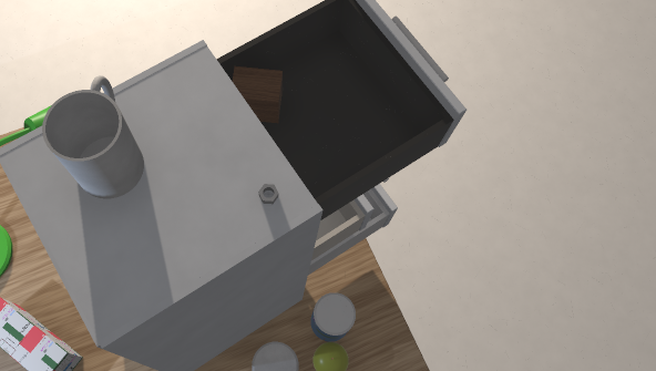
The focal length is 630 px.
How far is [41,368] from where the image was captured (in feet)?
3.469

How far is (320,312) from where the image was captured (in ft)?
3.659

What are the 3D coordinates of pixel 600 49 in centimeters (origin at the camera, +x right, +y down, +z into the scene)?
(103.9, -52.3, 249.4)

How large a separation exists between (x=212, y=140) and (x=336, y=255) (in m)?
0.468

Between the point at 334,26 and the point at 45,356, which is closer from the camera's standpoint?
the point at 334,26

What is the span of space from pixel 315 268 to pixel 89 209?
0.508 metres

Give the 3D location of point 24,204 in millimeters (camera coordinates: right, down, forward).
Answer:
(-330, 21, 670)

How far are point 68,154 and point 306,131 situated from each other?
315mm

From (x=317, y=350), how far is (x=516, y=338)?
113.8 cm

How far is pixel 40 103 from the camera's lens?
224.0 cm

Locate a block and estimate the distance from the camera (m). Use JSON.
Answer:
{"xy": [260, 91], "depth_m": 0.792}

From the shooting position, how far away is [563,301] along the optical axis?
214.6cm

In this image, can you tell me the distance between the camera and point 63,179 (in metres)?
0.683

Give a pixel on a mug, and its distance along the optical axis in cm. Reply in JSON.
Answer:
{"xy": [91, 133], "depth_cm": 67.9}

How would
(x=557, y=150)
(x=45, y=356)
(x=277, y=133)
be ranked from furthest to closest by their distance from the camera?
(x=557, y=150) > (x=45, y=356) > (x=277, y=133)

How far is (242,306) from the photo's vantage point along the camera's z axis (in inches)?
35.38

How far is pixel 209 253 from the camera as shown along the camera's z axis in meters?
0.669

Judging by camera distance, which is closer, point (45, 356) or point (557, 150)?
point (45, 356)

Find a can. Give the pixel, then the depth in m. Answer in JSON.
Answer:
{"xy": [275, 366], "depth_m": 1.151}

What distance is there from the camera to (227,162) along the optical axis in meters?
0.705
